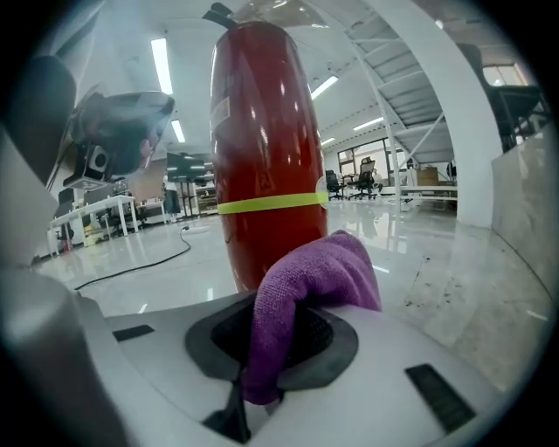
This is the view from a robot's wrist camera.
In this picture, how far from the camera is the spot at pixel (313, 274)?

About 3.1 inches

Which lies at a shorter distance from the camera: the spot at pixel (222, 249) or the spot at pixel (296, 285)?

The spot at pixel (296, 285)

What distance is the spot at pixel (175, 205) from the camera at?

About 125.0 inches

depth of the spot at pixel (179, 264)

About 14.5 inches

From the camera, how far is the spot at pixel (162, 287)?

About 9.4 inches

